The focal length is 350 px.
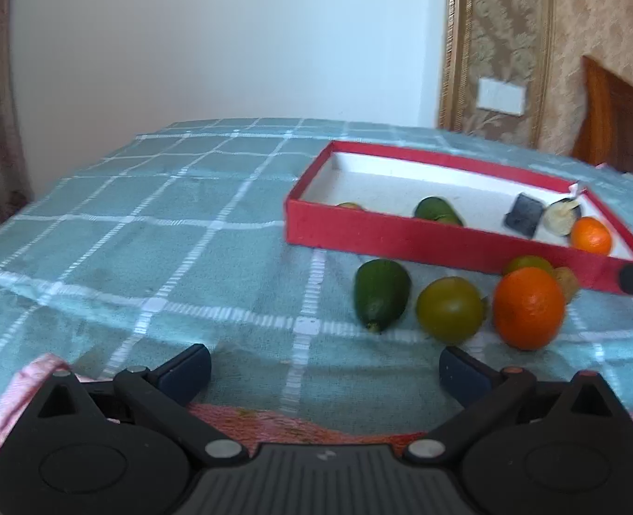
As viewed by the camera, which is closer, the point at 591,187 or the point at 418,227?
the point at 418,227

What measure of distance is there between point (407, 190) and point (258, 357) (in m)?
0.249

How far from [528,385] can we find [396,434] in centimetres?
6.3

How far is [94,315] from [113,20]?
0.908 metres

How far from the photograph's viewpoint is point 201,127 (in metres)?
0.626

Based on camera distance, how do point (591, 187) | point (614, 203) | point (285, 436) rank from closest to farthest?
point (285, 436) < point (614, 203) < point (591, 187)

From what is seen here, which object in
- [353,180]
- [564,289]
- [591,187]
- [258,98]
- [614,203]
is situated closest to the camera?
[564,289]

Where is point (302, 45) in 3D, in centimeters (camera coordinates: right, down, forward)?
(-4.0, -55.1, 78.1)

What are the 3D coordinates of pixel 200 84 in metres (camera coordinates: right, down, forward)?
(-0.307, -0.452, 0.794)

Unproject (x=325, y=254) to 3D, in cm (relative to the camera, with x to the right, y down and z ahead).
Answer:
(0.6, -0.2, 24.1)

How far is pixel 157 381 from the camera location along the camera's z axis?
9.7 cm

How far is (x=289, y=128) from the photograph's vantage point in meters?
0.604

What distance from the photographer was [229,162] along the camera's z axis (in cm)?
41.7

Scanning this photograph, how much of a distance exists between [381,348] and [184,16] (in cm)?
92.3

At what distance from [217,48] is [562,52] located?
1.115 m

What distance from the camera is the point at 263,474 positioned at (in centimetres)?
5.2

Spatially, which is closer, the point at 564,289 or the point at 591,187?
the point at 564,289

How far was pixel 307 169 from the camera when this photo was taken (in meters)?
0.288

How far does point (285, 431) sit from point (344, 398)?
34 mm

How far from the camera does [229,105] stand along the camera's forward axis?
0.838 m

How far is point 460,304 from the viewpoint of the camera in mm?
156

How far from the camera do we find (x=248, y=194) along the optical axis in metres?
0.331

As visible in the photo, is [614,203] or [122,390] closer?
[122,390]
